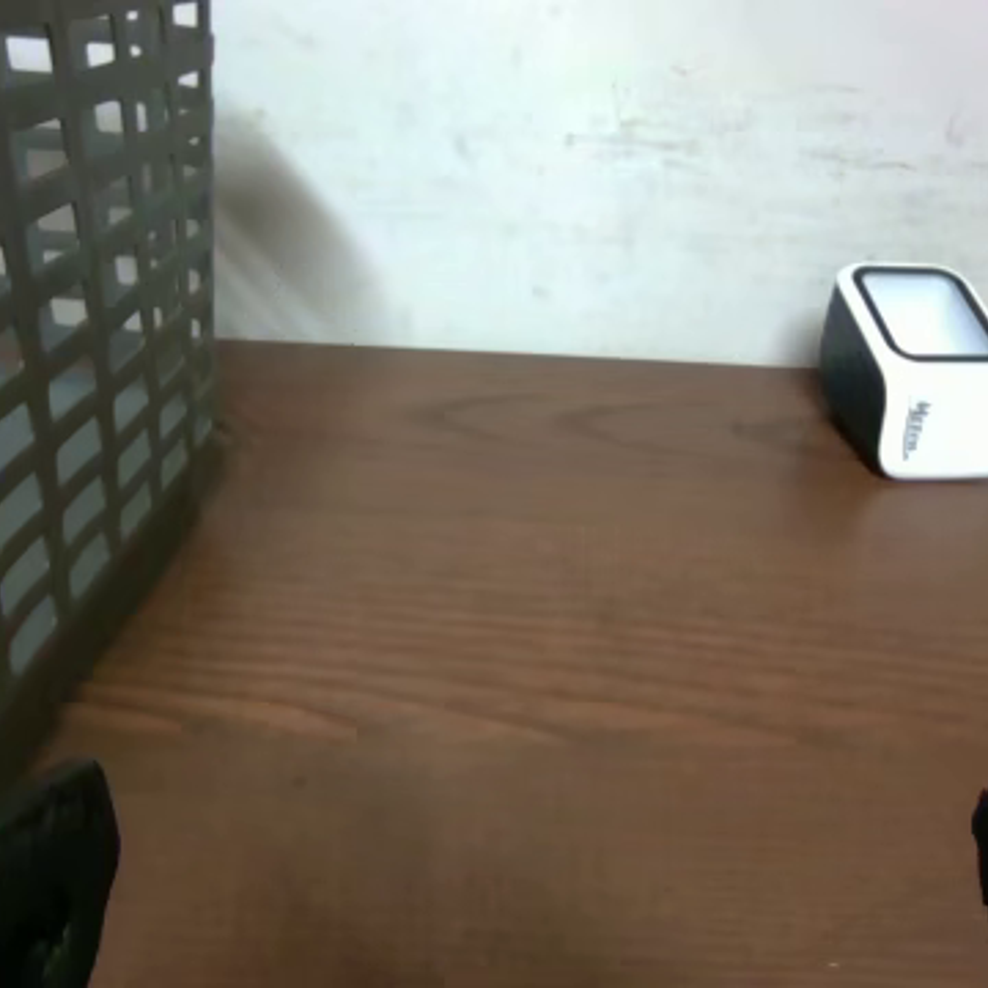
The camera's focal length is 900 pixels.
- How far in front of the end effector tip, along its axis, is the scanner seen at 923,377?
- Approximately 15.1 in.
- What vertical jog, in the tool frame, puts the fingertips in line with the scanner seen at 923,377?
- 3.2 in down.
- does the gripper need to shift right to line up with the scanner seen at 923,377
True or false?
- True.
